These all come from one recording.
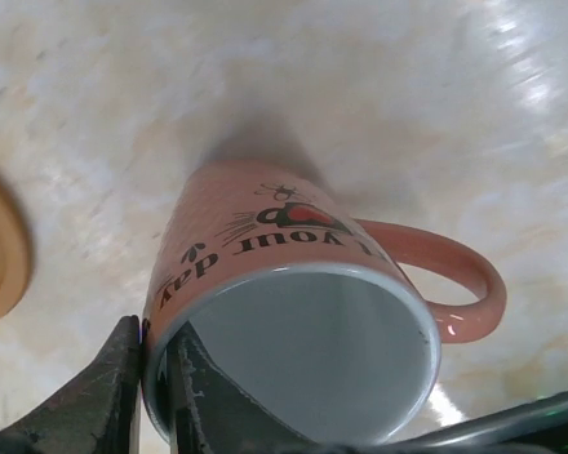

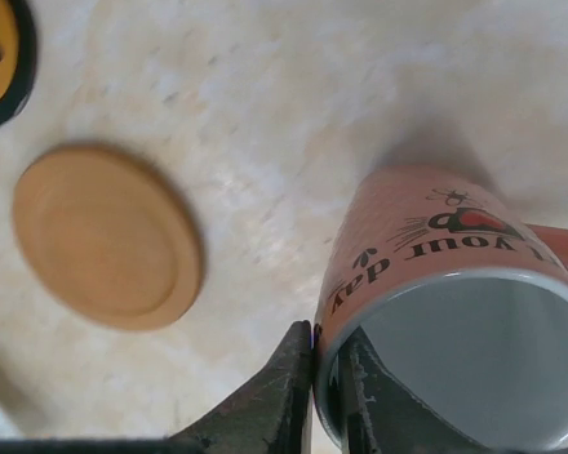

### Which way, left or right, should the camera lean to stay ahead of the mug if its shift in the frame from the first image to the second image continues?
right

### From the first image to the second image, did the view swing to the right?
no

